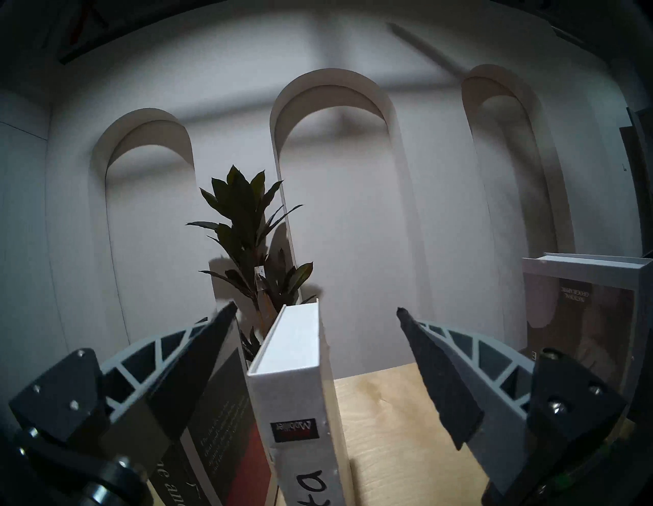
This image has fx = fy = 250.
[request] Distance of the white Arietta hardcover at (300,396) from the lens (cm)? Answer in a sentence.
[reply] The depth is 13 cm.
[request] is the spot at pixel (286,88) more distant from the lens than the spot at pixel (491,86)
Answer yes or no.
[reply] No.
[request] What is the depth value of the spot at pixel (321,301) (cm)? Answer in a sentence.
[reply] The depth is 166 cm.
